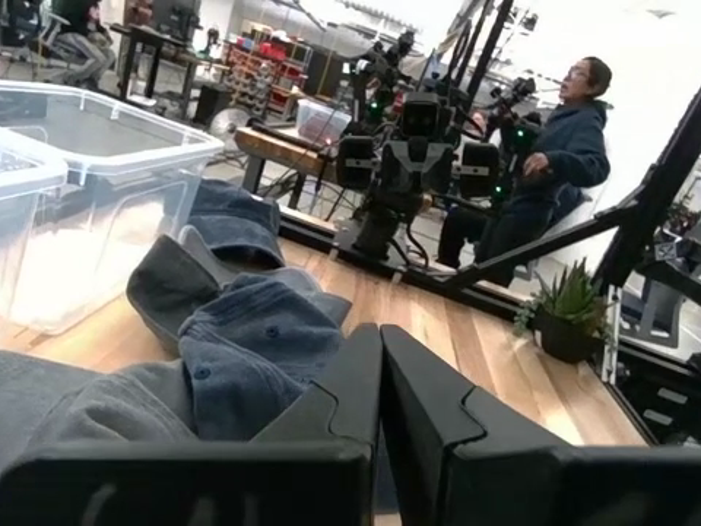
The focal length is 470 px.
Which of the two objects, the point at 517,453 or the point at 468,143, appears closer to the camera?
the point at 517,453

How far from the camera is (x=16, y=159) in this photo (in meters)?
0.30

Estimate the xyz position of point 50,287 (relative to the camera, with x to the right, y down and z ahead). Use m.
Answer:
(-0.223, 0.018, 0.344)

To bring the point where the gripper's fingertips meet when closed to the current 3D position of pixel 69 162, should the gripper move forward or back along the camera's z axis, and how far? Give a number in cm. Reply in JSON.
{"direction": "forward", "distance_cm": 20.2}

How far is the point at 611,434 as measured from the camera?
588mm

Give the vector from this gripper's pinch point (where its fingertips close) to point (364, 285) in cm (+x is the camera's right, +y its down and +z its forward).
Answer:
(1.4, 1.7, 66.4)

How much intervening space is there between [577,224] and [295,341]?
61.6 centimetres

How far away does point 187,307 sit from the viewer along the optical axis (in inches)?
17.08

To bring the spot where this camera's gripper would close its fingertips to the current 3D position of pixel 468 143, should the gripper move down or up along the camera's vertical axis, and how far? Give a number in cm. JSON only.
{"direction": "up", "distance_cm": 16.5}

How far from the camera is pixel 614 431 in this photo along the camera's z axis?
599 millimetres

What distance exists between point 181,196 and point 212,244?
11.8 cm

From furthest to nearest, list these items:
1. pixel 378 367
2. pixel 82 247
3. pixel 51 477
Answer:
1. pixel 82 247
2. pixel 378 367
3. pixel 51 477

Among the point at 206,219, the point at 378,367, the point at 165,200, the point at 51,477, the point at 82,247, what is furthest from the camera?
the point at 206,219

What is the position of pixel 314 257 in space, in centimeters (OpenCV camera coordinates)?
(-6.2, -0.9, 81.6)

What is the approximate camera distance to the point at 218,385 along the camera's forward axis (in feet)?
0.85

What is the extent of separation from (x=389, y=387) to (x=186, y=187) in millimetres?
479

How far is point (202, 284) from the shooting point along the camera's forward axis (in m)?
0.44

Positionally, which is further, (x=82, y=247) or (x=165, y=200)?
(x=165, y=200)

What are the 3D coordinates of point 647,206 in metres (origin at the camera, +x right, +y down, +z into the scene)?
(0.455, -0.086, 0.728)

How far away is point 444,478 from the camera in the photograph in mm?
63

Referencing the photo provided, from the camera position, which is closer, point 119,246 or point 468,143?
point 119,246

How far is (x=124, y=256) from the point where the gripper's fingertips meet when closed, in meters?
0.39

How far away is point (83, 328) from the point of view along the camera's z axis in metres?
0.38

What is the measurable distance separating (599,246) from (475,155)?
1.213 ft

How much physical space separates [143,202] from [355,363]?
39.6 cm

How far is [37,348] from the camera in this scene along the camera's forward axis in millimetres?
339

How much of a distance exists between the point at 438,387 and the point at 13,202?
28.3 centimetres
